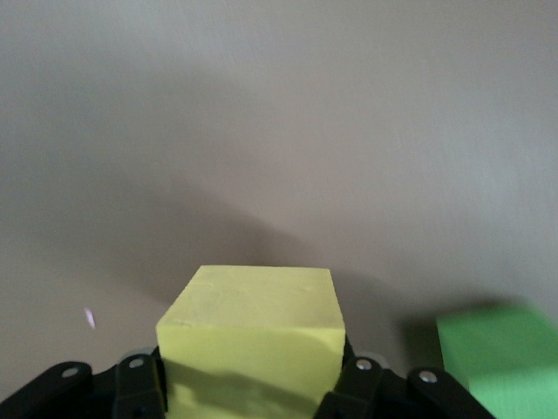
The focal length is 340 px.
1. How far is the spot at pixel [163, 175] located from the spot at pixel [140, 102], in cm? Roughly is fine.
4 cm
2. What distance separates the spot at pixel [489, 256] from the camera, in cm? Roughly is fine.
21 cm
3. Quick one: the spot at pixel [332, 18] nearer the lens than the spot at pixel [163, 175]? True or false?
true
4. Say how far the spot at pixel [97, 360] is from the spot at pixel [531, 391]. (Unit: cm) Roughly is fine.
27 cm
5. Could you tell me how far apart the spot at pixel [432, 37] and the spot at pixel [489, 256] really are, in cm? Roughly is fine.
13 cm
6. What's the depth to the spot at pixel [97, 360], in cm? Roughly is fine.
25 cm
7. depth from camera for the spot at pixel [531, 391]
(Unit: cm) Roughly is fine.
16 cm
